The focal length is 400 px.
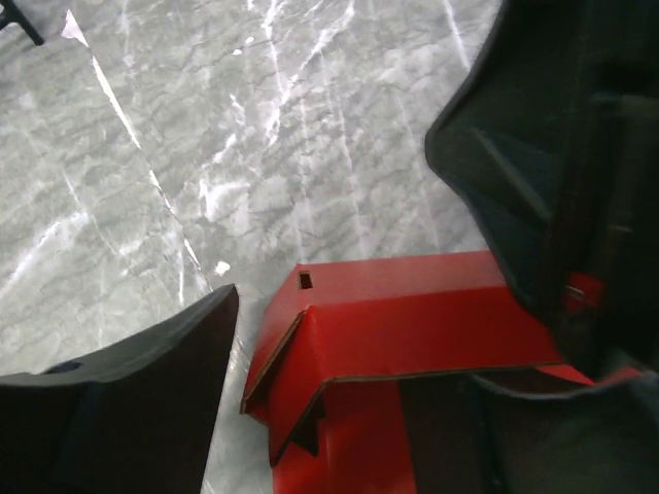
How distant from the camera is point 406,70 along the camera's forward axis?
0.219 metres

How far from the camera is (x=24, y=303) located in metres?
0.171

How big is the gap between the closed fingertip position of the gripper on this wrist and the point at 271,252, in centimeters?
4.3

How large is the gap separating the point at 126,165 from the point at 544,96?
18.1 cm

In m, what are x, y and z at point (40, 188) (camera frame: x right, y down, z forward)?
(-0.135, -0.029, 0.187)

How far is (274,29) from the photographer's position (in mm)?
223

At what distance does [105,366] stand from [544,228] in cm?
9.3

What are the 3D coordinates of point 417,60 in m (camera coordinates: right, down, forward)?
(0.049, -0.105, 0.222)

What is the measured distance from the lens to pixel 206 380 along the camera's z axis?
0.113m

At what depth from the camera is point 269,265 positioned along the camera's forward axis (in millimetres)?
182

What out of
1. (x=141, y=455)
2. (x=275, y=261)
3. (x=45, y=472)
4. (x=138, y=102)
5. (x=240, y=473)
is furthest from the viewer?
(x=138, y=102)

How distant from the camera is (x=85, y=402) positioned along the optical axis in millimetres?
58

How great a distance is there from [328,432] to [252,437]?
0.031 m

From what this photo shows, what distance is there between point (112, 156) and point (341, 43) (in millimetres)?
135

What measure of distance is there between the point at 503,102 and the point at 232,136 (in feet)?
0.469

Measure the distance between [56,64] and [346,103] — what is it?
0.154 meters

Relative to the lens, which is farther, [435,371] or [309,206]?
[309,206]

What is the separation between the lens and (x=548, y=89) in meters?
0.077

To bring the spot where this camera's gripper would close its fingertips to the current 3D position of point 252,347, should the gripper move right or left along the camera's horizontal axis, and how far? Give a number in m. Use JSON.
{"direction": "left", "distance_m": 0.026}

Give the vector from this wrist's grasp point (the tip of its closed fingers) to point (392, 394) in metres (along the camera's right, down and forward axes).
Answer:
(0.032, 0.040, 0.011)

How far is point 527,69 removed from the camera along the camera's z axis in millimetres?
81

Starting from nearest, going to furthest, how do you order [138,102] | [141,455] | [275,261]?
[141,455] < [275,261] < [138,102]

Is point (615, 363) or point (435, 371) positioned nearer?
point (615, 363)

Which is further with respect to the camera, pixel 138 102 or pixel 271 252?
pixel 138 102

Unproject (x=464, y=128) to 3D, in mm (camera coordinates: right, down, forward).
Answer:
(37, -33, 108)

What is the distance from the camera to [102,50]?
0.213 m

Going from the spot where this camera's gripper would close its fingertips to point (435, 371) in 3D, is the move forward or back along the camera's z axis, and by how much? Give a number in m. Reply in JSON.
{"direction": "back", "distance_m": 0.062}
